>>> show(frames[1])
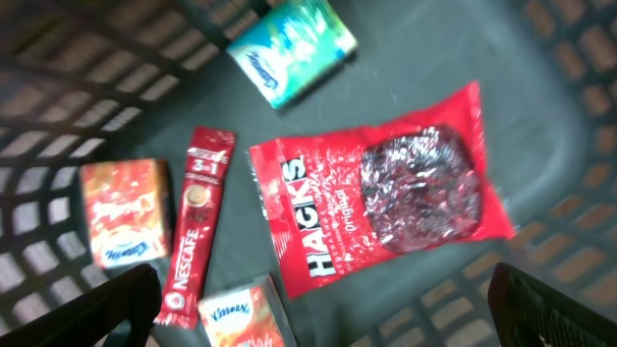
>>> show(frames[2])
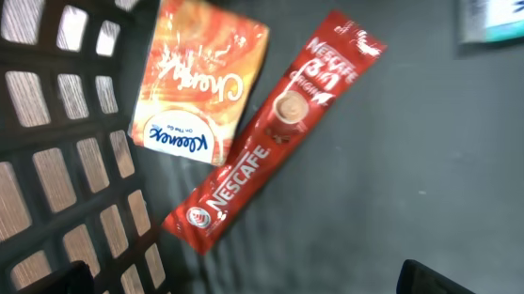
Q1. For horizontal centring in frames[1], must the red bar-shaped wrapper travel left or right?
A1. Right.

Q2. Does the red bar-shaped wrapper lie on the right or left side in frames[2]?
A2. Right.

